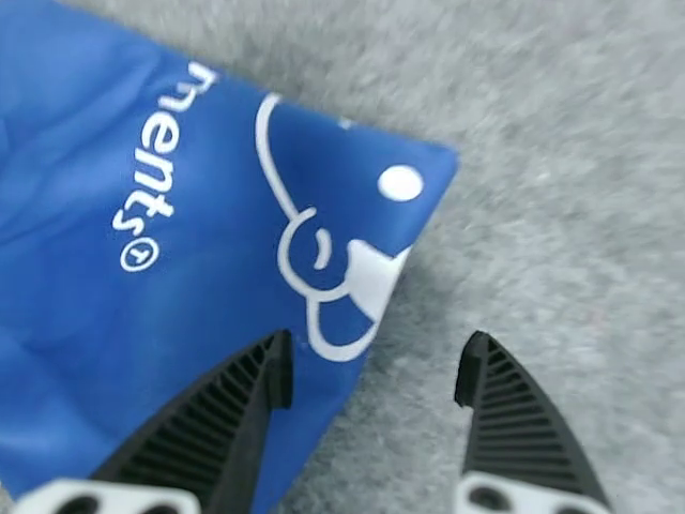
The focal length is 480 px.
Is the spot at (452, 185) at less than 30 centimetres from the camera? yes
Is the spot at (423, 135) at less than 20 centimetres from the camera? yes
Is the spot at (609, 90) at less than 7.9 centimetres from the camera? no
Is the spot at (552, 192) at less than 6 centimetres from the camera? no
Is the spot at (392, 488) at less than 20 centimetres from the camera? yes
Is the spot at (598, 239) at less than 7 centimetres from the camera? no
